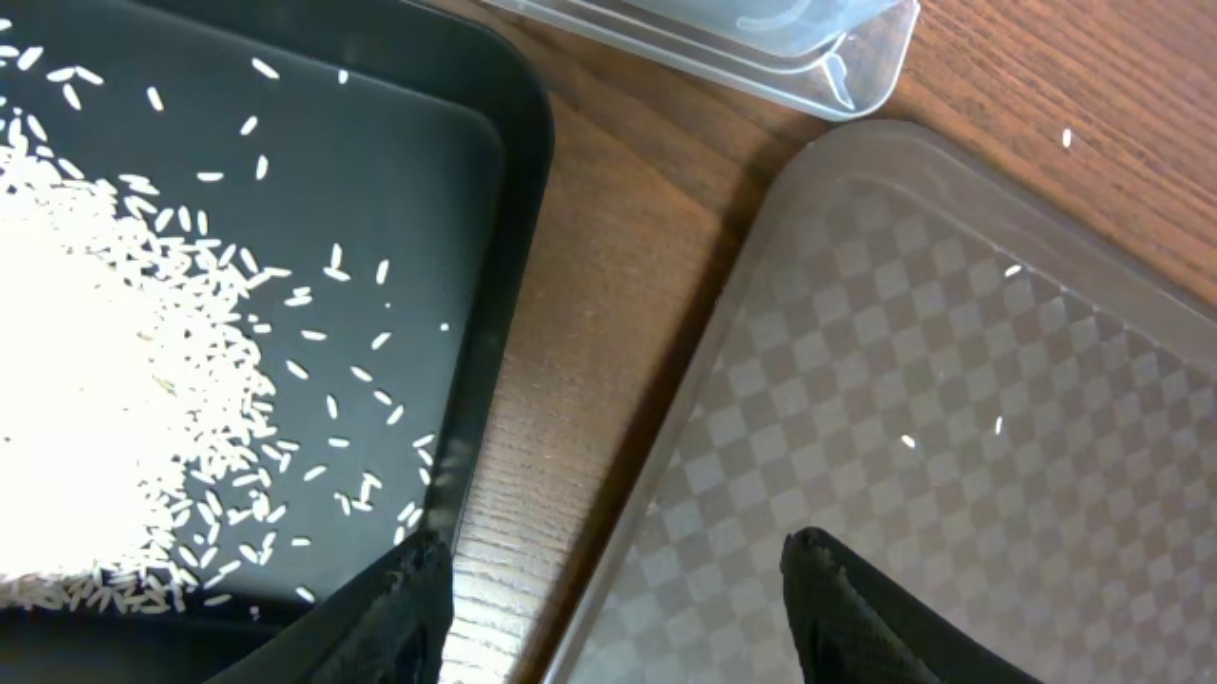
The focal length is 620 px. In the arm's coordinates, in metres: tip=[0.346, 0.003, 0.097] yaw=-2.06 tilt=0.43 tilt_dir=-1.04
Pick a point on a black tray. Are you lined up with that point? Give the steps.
Black tray: pixel (407, 151)
Going straight down, the gripper lands at: (532, 417)
Error right in the picture ≈ -0.037 m
Error up in the picture ≈ 0.081 m
Picture right, in the arm's axes = (cos(yaw), sin(yaw)) = (cos(-2.06), sin(-2.06)) = (-0.470, -0.883)
Picture up, in the arm's axes = (-sin(yaw), cos(yaw)) = (0.883, -0.470)
Move = error right · picture right + error up · picture up = -0.037 · (-0.470, -0.883) + 0.081 · (0.883, -0.470) = (0.089, -0.005) m
New position = tip + move = (0.346, 0.003) + (0.089, -0.005) = (0.435, -0.002) m
Length of the move = √(0.089² + (-0.005)²) = 0.089 m
Lined up (within 0.02 m)? 0.089 ≥ 0.02, so no
